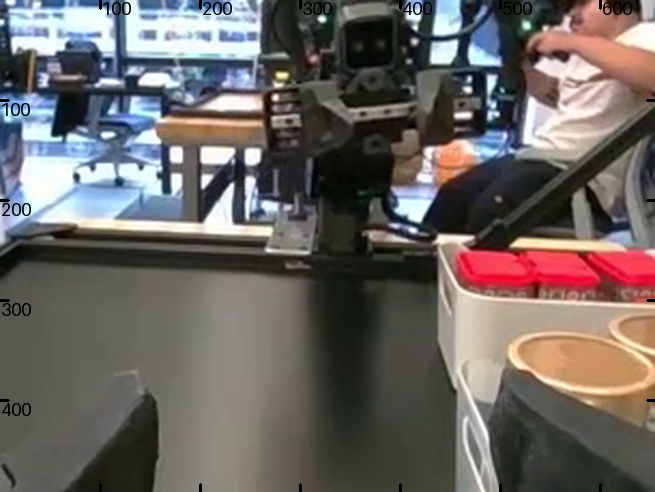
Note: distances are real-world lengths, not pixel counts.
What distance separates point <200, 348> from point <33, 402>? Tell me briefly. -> About 12.0 cm apart.
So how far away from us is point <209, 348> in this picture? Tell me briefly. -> Roughly 47.4 cm.
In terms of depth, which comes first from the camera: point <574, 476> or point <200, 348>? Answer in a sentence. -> Point <574, 476> is nearer.
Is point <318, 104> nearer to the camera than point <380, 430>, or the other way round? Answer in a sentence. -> That's point <380, 430>.
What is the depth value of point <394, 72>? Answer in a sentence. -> It's roughly 55.9 cm from the lens.
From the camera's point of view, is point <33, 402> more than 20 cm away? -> yep
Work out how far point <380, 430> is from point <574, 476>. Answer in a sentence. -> They're about 31.8 cm apart.
